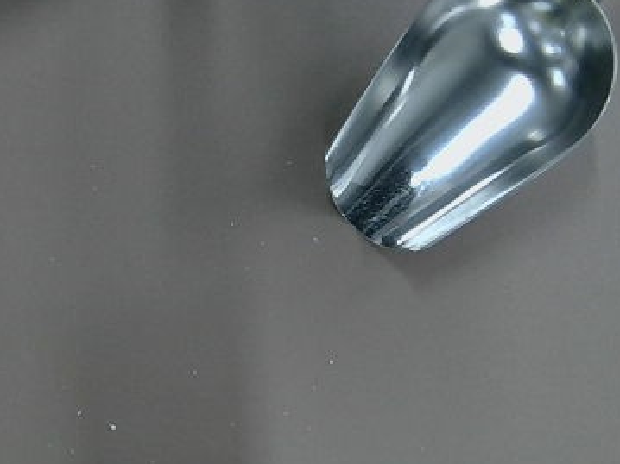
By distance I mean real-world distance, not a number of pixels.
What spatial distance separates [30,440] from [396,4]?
300mm

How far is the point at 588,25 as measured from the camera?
385 mm

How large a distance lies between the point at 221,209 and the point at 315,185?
5.1 centimetres

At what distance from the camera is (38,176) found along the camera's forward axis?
42.5 centimetres

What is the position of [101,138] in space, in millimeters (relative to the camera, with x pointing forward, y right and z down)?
(427, -113, -51)

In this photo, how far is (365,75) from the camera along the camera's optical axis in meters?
0.43

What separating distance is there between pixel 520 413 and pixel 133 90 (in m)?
0.26

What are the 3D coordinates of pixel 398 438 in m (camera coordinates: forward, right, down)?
(0.399, 0.044, 0.104)

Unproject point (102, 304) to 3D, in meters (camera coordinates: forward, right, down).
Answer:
(0.414, -0.109, 0.038)

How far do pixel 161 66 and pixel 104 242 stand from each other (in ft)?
0.33

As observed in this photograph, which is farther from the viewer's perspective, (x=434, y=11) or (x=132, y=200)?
(x=132, y=200)

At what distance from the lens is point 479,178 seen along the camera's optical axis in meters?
0.39

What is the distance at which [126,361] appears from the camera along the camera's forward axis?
40.9cm

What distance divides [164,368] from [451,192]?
17.0cm

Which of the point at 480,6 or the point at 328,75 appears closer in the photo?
the point at 480,6

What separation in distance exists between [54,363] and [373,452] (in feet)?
0.56

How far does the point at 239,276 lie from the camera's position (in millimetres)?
414

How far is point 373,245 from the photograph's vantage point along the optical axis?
0.41 metres

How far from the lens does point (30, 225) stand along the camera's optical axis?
1.383 ft

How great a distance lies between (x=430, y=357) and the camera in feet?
1.33

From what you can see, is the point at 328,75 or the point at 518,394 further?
the point at 328,75
